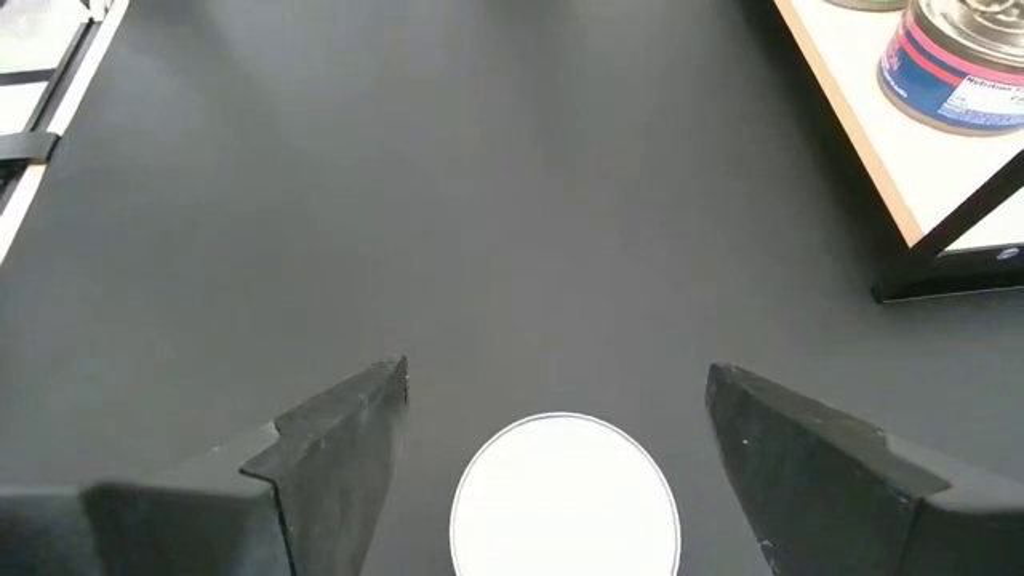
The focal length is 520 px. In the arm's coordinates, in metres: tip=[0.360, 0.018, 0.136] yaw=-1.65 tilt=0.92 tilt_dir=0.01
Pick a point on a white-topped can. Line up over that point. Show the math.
White-topped can: pixel (559, 496)
Where the gripper would land: (573, 484)
Offset right in the picture ≈ -0.006 m
Offset up in the picture ≈ -0.004 m
Picture right, in the arm's axes = (cos(yaw), sin(yaw)) = (cos(-1.65), sin(-1.65)) = (-0.079, -0.997)
Picture up, in the arm's axes = (-sin(yaw), cos(yaw)) = (0.997, -0.079)
Move = offset right · picture right + offset up · picture up = -0.006 · (-0.079, -0.997) + (-0.004) · (0.997, -0.079) = (-0.004, 0.006) m
New position = tip + move = (0.360, 0.018) + (-0.004, 0.006) = (0.356, 0.024) m
Distance to move = √((-0.004)² + 0.006²) = 0.007 m
Lined up already (within 0.02 m)? 0.007 < 0.02, so yes
